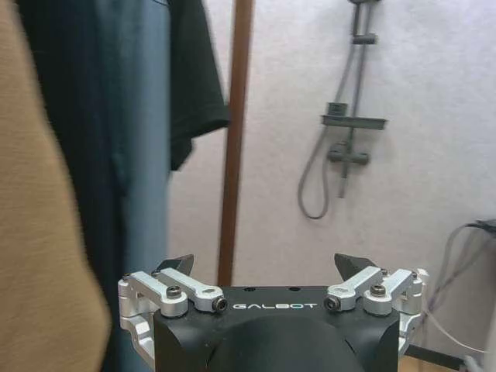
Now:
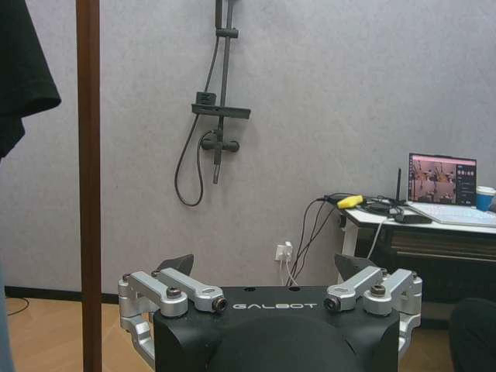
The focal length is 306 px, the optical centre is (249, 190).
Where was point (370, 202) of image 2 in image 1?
out of view
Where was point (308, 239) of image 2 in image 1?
[451, 272]
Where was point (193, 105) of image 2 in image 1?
[322, 116]
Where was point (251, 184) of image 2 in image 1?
[381, 200]
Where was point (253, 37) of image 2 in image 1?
[393, 41]
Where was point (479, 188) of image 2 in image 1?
out of view
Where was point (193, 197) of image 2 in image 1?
[316, 209]
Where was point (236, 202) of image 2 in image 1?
[363, 219]
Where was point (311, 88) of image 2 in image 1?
[464, 93]
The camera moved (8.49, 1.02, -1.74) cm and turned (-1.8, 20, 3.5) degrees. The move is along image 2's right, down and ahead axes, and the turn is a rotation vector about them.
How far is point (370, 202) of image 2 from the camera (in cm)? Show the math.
Match in image 1: out of view, so can't triangulate
Depth ≈ 136.5 cm
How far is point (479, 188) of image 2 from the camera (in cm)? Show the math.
Match in image 1: out of view, so can't triangulate
Depth ≈ 144.8 cm
